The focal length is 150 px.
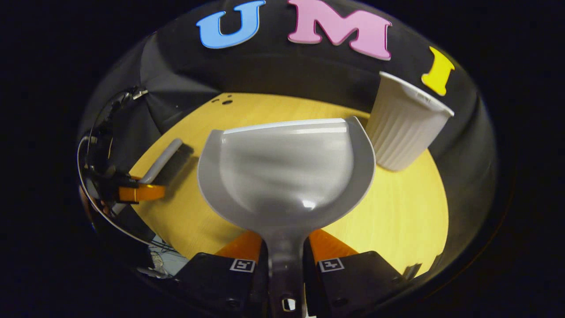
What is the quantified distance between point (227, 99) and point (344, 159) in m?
0.698

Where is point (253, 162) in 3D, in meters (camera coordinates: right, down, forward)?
(-0.038, 0.000, 0.176)

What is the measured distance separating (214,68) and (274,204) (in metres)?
0.765

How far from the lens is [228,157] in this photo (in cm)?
18.4

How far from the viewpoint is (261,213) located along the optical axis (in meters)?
0.147

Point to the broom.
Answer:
(165, 159)

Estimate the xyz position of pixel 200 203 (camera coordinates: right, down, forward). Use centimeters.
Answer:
(-17.5, 9.8, 25.1)

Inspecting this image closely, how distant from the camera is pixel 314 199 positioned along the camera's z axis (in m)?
0.148

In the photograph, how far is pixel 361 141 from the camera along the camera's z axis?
5.79 inches

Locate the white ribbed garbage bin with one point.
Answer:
(404, 126)

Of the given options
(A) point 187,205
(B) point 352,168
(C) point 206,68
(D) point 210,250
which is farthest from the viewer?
(C) point 206,68

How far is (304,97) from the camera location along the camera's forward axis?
0.591 metres

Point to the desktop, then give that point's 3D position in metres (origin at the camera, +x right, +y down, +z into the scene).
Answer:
(397, 212), at (0.260, 0.128, 0.223)

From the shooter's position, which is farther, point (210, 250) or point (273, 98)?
point (273, 98)

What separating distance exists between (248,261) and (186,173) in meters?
0.331

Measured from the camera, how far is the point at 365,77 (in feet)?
1.269

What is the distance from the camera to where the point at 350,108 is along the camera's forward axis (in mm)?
557

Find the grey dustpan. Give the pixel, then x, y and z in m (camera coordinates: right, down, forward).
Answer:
[284,172], at (0.002, 0.013, 0.167)

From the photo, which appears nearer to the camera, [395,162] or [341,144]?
[341,144]

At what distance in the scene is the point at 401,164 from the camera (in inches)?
10.87

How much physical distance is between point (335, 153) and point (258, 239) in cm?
13.4
